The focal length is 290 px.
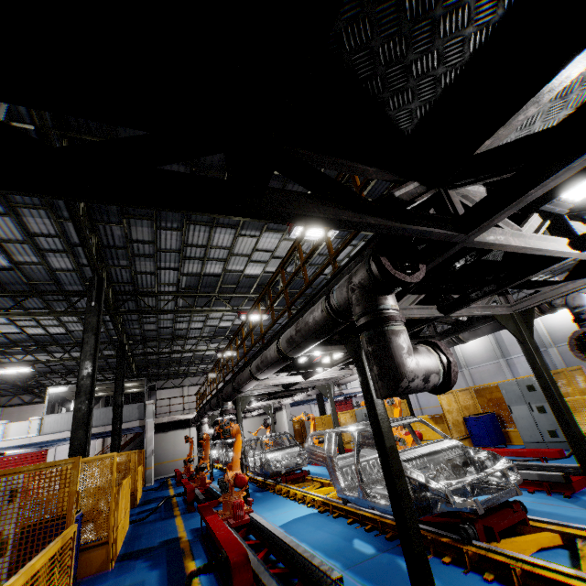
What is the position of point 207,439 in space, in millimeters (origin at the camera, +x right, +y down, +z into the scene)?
(-3983, 6838, 13633)

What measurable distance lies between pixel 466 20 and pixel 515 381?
11.8 metres

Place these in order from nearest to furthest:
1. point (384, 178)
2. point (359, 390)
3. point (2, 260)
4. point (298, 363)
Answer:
point (384, 178)
point (298, 363)
point (2, 260)
point (359, 390)

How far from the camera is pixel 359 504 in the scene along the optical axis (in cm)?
606

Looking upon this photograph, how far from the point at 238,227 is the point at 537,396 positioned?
11.7 metres

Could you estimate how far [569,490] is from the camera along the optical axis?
5.60m

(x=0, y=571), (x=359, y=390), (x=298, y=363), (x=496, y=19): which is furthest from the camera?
(x=359, y=390)

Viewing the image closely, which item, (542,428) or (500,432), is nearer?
(542,428)

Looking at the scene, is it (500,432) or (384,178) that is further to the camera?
(500,432)

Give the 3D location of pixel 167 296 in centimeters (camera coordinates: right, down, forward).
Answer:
(-652, 17, 1518)

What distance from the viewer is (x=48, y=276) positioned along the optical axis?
1182 centimetres

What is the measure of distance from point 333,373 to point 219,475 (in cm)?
1266

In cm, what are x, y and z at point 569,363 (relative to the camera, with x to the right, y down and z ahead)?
(2099, 531, 2220)

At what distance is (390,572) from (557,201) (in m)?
5.30

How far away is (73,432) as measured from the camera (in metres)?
8.30

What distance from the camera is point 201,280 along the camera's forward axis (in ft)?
47.0

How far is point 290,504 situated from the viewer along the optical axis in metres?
8.70

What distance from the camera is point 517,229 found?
10.3 ft

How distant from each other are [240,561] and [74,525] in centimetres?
219

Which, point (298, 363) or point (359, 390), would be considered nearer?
point (298, 363)

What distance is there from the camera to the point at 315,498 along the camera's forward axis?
311 inches

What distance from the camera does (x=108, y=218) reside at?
9.53 meters

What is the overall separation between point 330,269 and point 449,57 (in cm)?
1370
